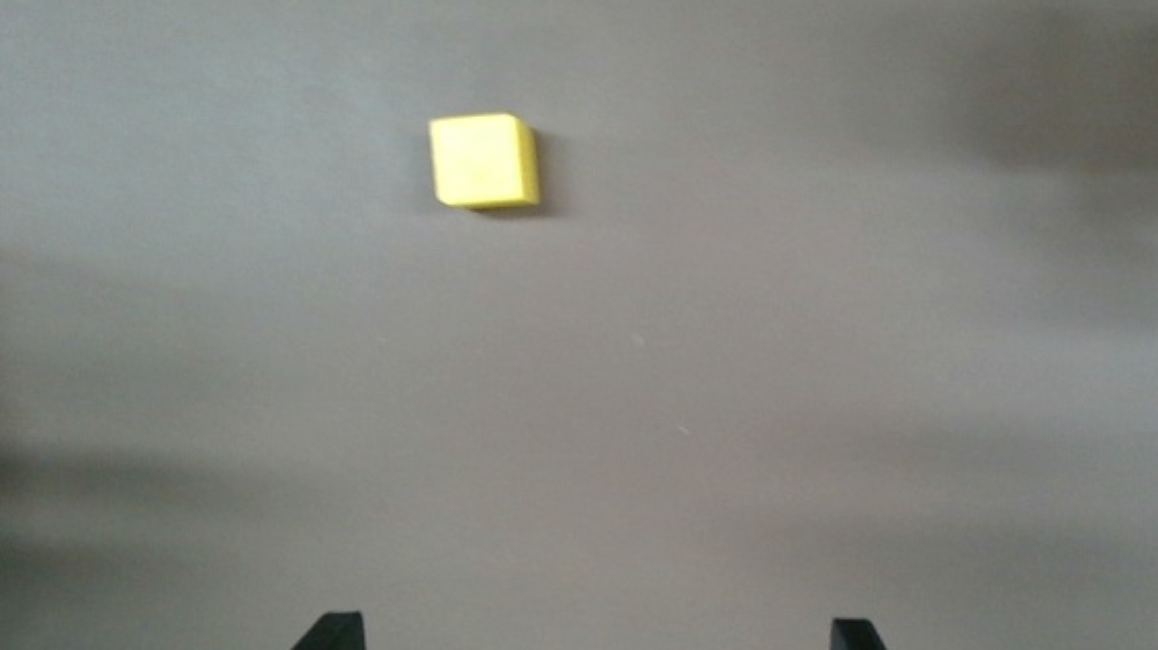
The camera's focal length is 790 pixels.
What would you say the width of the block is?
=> That'd be about 2.4 inches.
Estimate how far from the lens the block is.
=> Looks like 18.1 inches.
